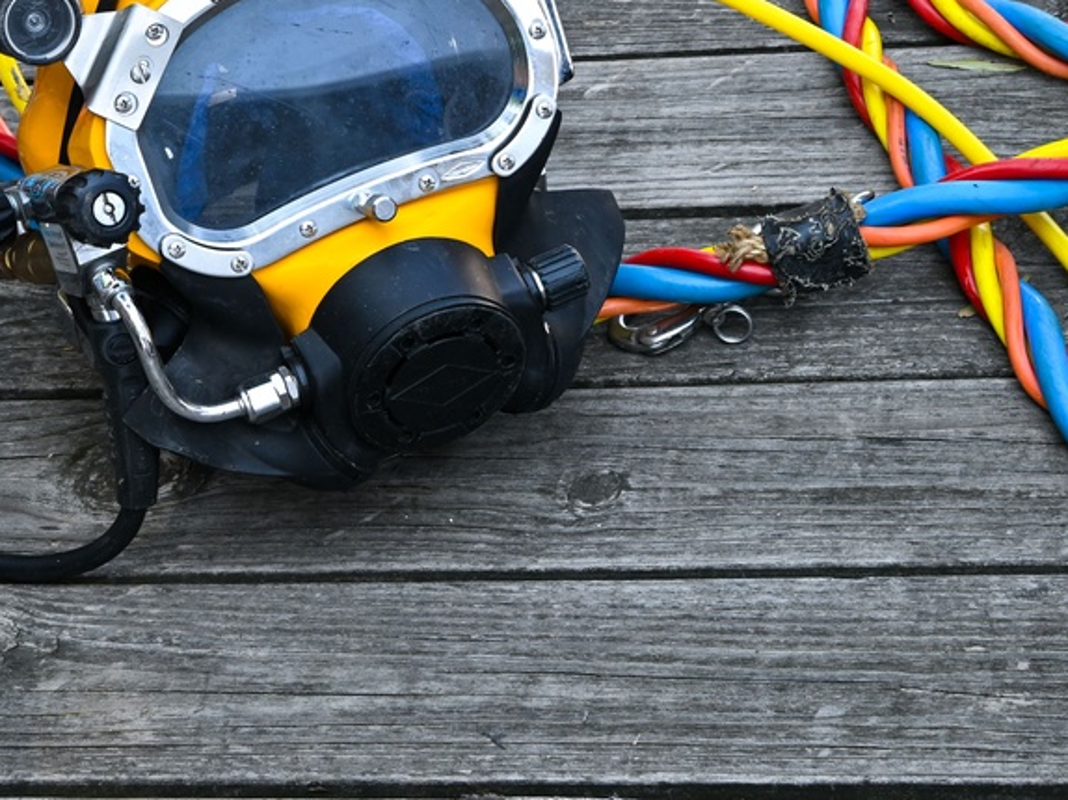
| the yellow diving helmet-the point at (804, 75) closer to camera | The yellow diving helmet |
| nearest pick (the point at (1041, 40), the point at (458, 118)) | The point at (458, 118) |
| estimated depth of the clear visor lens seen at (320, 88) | 4 feet |
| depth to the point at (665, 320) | 5 feet |
